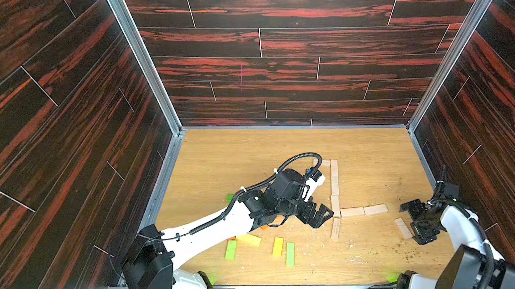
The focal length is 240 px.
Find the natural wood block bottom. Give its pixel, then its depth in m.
(336, 229), 0.883 m
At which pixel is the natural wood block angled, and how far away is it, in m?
(376, 209), 0.957 m
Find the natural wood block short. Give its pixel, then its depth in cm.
(346, 212), 91.0 cm
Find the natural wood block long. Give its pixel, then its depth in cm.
(334, 163), 106.6 cm
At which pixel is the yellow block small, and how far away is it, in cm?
(277, 251), 83.7 cm
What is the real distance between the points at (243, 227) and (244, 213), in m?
0.030
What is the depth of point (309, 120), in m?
1.224
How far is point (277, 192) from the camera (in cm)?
58.4
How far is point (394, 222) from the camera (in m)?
0.901
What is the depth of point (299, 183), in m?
0.588
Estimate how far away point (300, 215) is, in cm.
67.1
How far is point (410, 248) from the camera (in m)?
0.855
